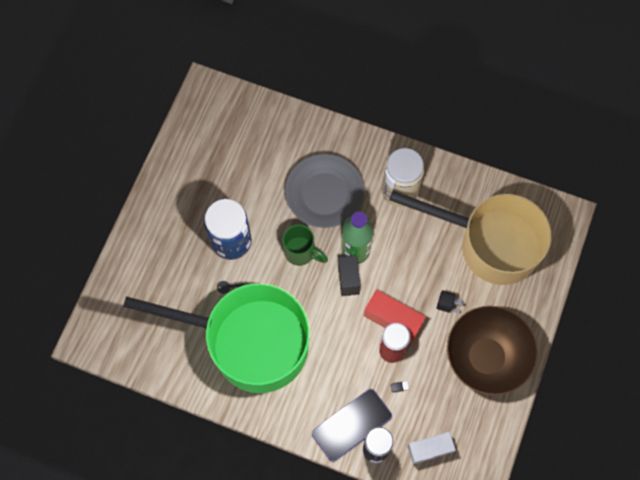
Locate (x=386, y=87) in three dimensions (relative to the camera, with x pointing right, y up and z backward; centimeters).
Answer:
(20.8, 47.7, -303.9)

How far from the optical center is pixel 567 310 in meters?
2.810

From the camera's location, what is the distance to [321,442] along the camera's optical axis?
192.3 centimetres

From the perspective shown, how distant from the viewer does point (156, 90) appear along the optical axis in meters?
3.037

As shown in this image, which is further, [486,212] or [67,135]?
[67,135]

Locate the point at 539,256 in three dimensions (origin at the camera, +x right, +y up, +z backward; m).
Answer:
(0.459, -0.034, -2.032)

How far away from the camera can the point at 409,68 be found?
3060 mm

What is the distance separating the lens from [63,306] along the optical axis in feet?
9.241

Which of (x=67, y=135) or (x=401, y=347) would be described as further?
(x=67, y=135)

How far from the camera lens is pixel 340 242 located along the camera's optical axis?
2064mm

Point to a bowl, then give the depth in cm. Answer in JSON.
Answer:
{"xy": [492, 350], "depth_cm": 198.5}

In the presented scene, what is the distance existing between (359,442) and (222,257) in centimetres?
47.6

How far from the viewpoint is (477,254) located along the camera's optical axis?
2.051 meters

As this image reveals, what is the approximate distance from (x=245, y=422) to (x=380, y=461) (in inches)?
10.99

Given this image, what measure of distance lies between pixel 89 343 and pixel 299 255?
46.8 cm

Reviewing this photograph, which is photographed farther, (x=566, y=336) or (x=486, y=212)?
(x=566, y=336)

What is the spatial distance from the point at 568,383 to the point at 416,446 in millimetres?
1000

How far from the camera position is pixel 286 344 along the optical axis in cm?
199.0

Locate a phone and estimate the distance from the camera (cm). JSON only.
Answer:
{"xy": [351, 424], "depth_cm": 193.4}
